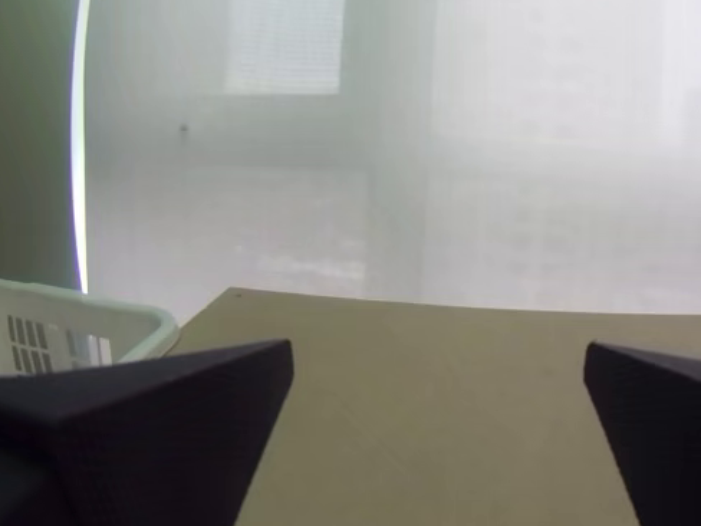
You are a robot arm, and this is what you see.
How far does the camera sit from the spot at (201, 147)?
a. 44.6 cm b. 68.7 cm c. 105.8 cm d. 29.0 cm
b

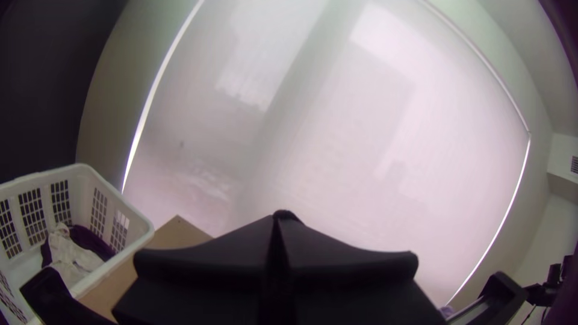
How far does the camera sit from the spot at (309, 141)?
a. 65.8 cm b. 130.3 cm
a

